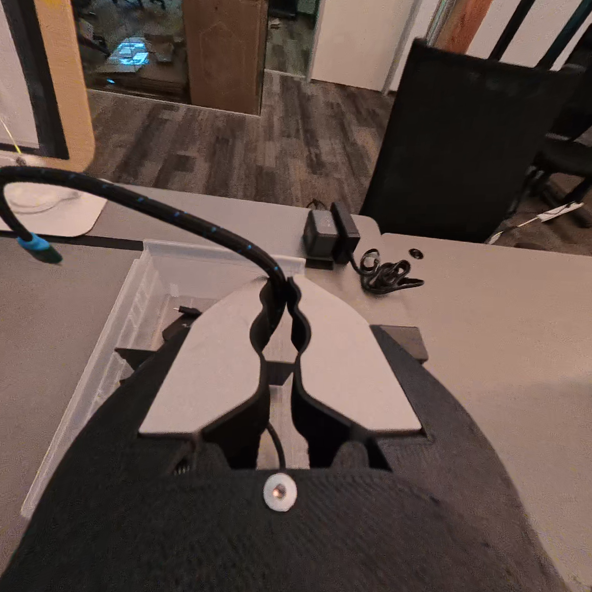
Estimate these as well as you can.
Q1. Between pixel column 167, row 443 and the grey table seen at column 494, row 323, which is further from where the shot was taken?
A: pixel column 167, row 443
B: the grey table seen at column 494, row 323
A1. B: the grey table seen at column 494, row 323

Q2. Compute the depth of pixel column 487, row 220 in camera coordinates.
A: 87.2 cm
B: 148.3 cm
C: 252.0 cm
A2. A: 87.2 cm

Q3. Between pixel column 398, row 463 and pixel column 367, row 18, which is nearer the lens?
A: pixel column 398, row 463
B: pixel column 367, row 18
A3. A: pixel column 398, row 463

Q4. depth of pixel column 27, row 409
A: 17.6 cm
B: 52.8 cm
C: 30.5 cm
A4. C: 30.5 cm

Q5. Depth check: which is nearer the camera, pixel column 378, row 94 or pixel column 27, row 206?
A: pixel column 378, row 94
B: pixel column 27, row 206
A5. B: pixel column 27, row 206

